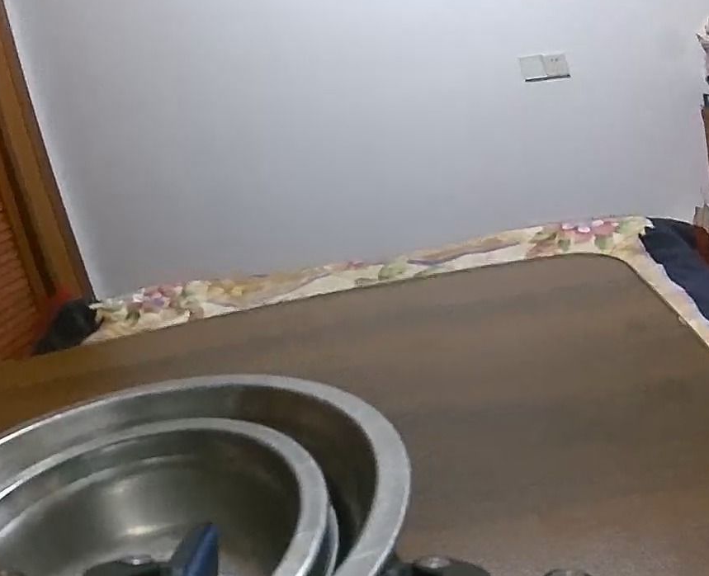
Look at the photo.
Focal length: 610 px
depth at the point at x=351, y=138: 219.6 centimetres.
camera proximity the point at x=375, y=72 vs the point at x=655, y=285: The point at x=655, y=285.
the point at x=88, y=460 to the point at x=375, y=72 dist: 210.1 centimetres.
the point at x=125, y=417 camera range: 20.7 centimetres.
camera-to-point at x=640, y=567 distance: 16.5 centimetres.
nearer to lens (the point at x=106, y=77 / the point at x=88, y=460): The point at x=88, y=460.
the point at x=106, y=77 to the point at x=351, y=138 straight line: 100.7 centimetres.
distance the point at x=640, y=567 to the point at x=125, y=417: 18.6 centimetres.
